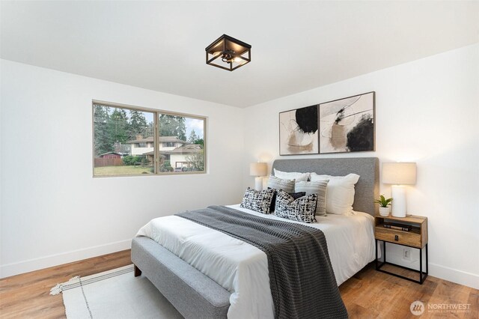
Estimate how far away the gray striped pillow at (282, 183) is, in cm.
318.2
